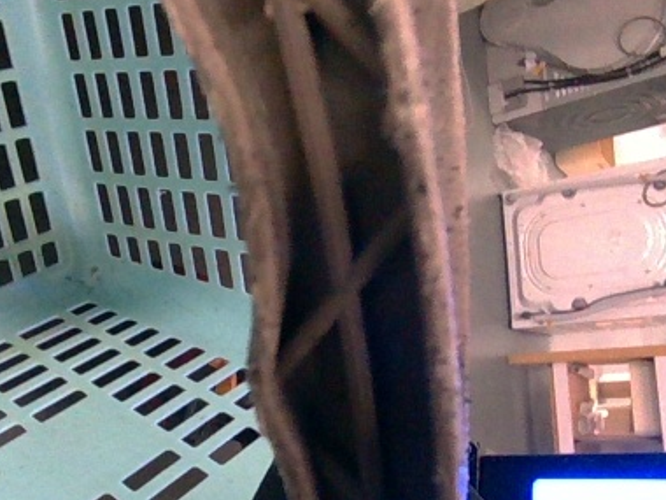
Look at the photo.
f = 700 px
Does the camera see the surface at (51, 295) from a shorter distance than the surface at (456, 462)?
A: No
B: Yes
A

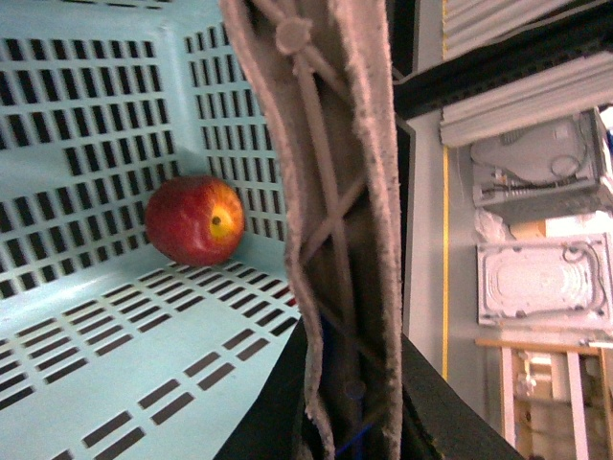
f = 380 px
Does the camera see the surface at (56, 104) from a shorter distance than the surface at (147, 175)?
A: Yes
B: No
A

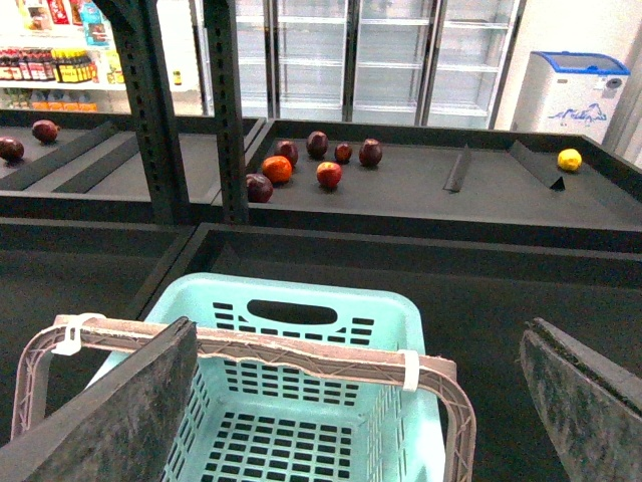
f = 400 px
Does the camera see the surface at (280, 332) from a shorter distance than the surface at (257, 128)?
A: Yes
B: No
A

